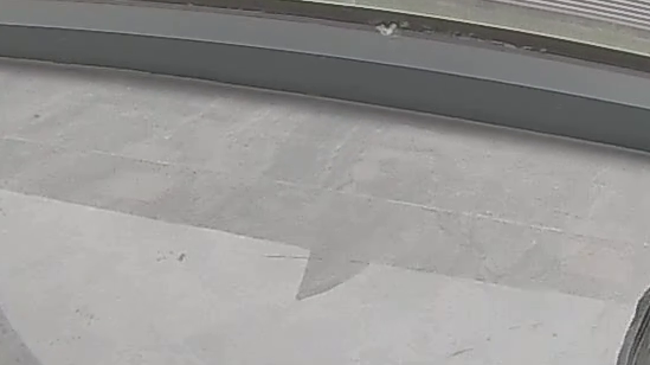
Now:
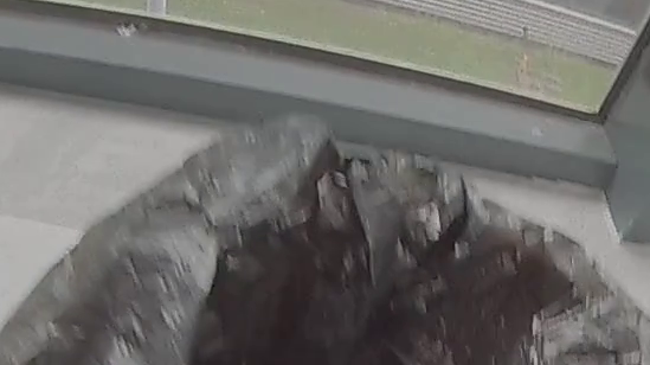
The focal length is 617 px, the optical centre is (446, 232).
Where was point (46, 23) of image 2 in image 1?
[300, 23]
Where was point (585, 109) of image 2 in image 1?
out of view
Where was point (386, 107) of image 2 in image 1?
out of view
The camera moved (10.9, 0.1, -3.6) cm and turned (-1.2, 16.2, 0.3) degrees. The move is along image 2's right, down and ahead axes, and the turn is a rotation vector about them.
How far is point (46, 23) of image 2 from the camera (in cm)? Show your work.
Same point in image 1: (300, 23)
Lens distortion: too large to triangulate
Depth ~ 53.1 cm
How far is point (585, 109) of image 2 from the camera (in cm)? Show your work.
Same point in image 1: out of view, so can't triangulate
Depth ~ 70.4 cm
